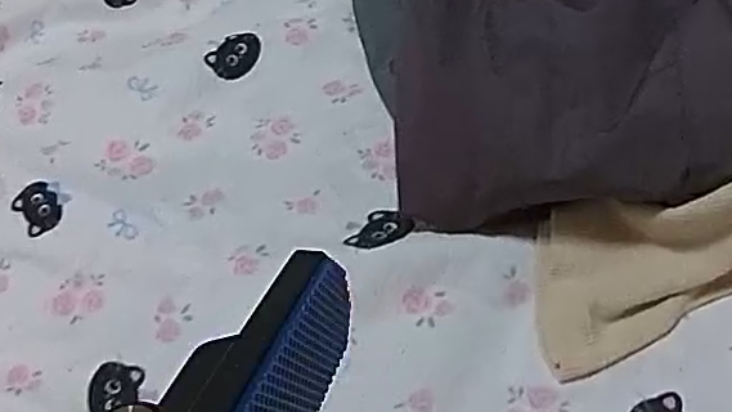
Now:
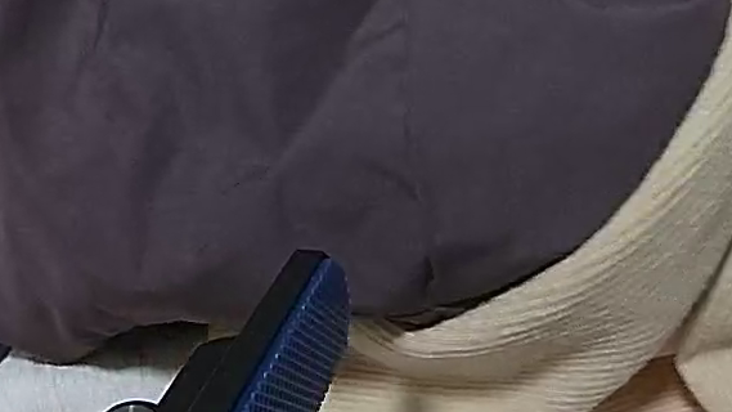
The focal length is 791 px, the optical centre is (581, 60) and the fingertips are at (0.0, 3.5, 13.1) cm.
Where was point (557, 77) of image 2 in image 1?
out of view
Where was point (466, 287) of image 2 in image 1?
[700, 185]
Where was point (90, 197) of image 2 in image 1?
[511, 136]
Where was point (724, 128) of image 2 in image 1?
out of view
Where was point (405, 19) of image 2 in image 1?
[676, 59]
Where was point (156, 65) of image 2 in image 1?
[538, 71]
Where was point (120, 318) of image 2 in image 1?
[523, 198]
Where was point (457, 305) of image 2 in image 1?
[693, 195]
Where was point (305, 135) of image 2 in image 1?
[633, 110]
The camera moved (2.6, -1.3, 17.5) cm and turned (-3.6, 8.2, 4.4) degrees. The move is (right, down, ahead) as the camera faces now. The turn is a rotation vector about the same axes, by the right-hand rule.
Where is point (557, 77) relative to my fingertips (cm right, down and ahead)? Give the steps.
Match in image 1: out of view, so can't triangulate
Estimated depth ~ 14.3 cm
Right of the camera = (x - centre x) * depth / focal length = (557 - 581) * 14.3 / 791 = -0.4 cm
Down from the camera = (y - centre y) * depth / focal length = (77 - 60) * 14.3 / 791 = 0.3 cm
Offset = (right, down, depth) - fingertips = (-0.4, 0.3, 14.3) - (0.0, 3.5, 13.1) = (-0.4, -3.2, 1.2) cm
If I closed now, would that point be between the fingertips? no
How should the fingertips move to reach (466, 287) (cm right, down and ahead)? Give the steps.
Match in image 1: (700, 185)
Lens distortion: small
Without the rotation = (700, 185) rotated by (3.6, -8.2, -4.4) degrees = (593, 128)
Parallax in y = 128 - 287 = -159 px
Pixels from centre = 128 - 60 = 68 px
Depth = (focal length * move down - pixels from centre * move ahead) / parallax = (791 * (-1.3) - 68 * 17.5) / (-159) = (-1028.3 - 1190) / (-159) = -2218.3 / (-159) = 14.0 cm
Right of the camera ~ -2.1 cm
Down from the camera ~ 4.2 cm
Offset = (right, down, depth) - fingertips = (-2.1, 4.2, 14.0) - (0.0, 3.5, 13.1) = (-2.1, 0.7, 0.9) cm
If I closed now, would that point be between the fingertips? maybe
